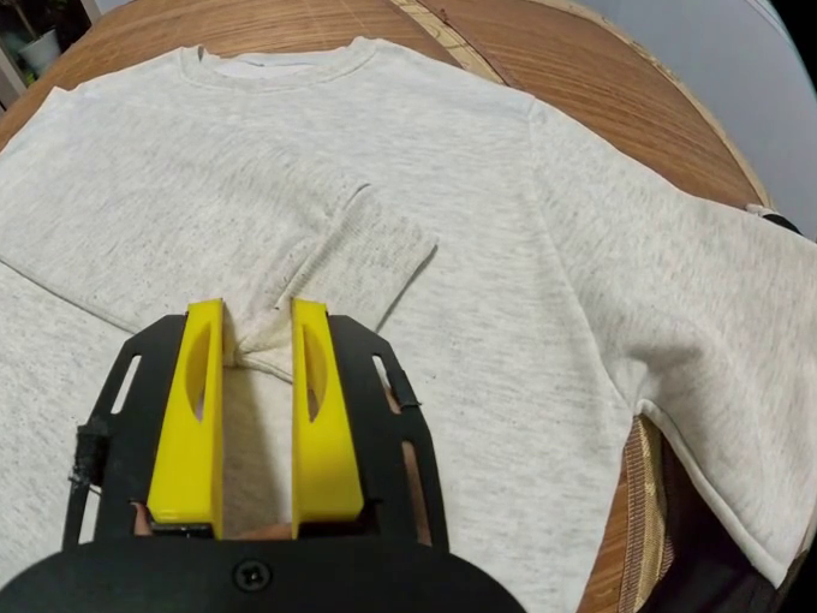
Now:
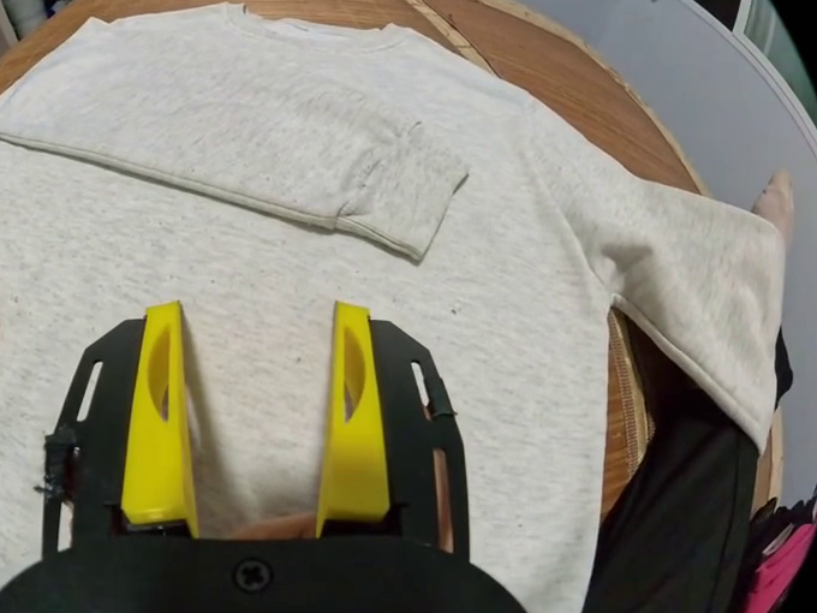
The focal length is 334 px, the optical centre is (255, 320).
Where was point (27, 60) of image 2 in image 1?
[4, 138]
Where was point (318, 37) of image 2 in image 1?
[274, 73]
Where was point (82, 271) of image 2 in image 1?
[11, 401]
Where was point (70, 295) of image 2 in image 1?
[3, 425]
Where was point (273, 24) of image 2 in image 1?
[227, 65]
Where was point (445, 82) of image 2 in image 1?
[422, 105]
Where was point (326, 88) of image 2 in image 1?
[253, 153]
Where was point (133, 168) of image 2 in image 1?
[54, 287]
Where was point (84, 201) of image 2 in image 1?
[18, 322]
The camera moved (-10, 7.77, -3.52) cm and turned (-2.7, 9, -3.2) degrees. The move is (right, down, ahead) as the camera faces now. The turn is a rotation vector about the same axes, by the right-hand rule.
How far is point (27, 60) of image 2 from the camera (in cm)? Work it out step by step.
Same point in image 1: (4, 138)
Lens distortion: too large to triangulate
Depth ~ 41.0 cm
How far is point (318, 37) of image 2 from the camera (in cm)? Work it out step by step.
Same point in image 1: (274, 73)
Lens distortion: too large to triangulate
Depth ~ 36.1 cm
